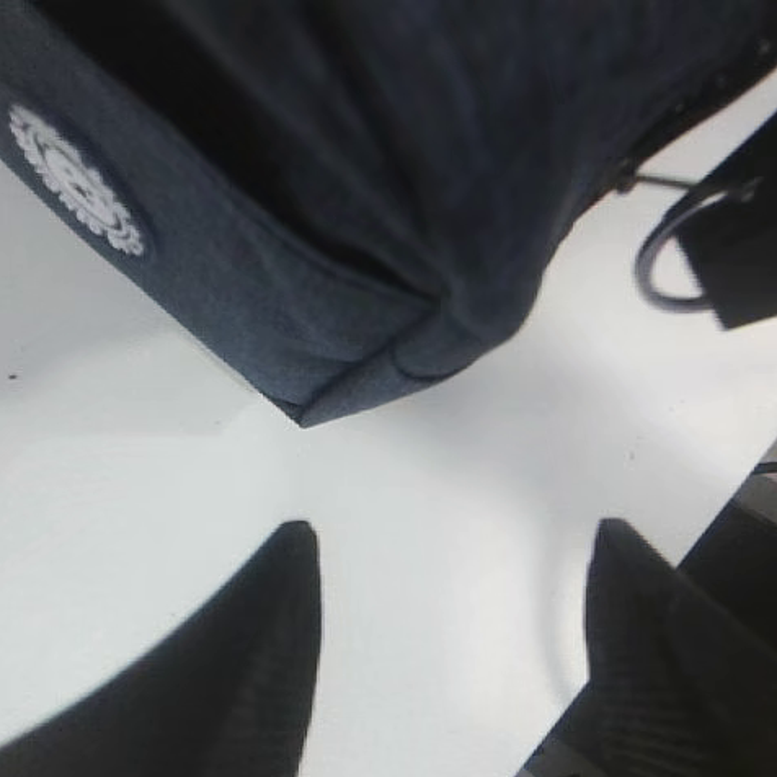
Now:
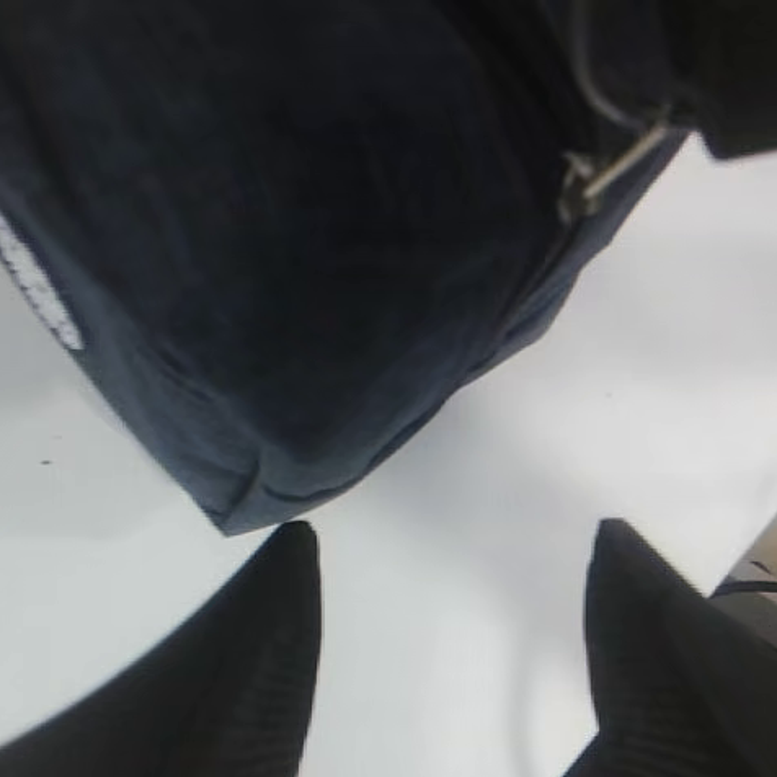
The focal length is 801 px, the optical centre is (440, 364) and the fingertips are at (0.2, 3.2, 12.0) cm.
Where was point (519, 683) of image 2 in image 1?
[548, 584]
